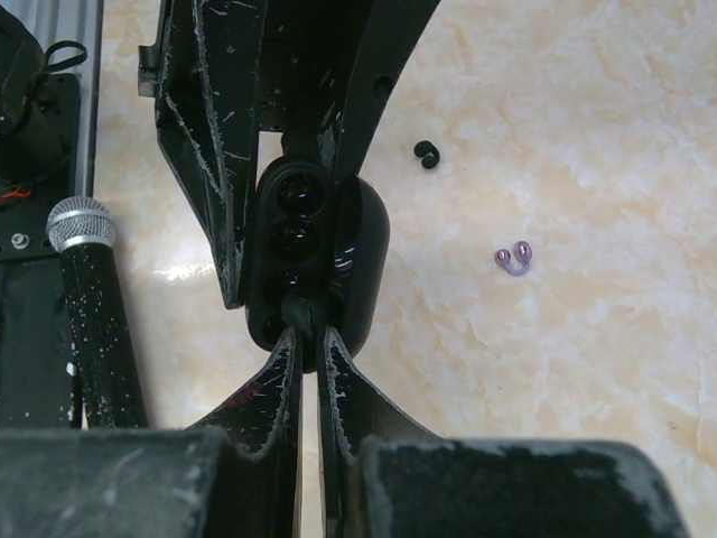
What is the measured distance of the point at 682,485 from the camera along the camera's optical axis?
1.181 ft

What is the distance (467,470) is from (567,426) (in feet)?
1.256

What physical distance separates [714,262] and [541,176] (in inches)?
6.33

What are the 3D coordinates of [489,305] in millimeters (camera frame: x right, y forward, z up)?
(106, 404, -30)

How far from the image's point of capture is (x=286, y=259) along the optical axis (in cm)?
15.1

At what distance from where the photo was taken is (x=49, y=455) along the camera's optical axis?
0.031m

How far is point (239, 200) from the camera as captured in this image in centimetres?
15.1

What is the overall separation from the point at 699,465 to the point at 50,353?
0.495m

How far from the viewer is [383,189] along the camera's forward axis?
1.444ft

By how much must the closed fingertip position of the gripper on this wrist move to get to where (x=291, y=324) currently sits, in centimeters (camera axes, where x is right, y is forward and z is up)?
(-0.7, 0.4, 0.4)

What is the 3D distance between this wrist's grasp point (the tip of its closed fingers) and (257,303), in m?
0.023

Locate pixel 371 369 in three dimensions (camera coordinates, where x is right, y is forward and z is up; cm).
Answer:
(0.9, 37.6, -7.8)

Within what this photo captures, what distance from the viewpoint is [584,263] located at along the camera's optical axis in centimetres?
42.5

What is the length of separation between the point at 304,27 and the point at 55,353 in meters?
0.332

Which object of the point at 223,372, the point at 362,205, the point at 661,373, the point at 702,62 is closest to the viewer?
the point at 362,205

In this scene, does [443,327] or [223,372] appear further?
[443,327]

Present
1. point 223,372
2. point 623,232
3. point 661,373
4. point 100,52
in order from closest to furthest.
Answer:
point 223,372
point 661,373
point 623,232
point 100,52

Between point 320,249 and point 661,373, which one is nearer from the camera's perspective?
point 320,249

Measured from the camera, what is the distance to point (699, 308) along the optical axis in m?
0.416

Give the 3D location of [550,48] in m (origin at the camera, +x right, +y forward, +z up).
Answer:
(0.202, 0.523, 0.232)

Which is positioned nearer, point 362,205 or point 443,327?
point 362,205

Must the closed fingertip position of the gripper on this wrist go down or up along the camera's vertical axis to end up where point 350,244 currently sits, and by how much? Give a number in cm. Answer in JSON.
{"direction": "up", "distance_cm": 2.9}

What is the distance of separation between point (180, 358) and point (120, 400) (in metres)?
0.056

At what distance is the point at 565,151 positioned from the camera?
0.471 m

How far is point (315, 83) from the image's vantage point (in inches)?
6.82

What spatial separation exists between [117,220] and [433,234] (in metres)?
0.277

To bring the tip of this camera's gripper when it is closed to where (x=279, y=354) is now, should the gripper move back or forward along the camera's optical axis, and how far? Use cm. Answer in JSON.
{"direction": "back", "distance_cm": 3.2}
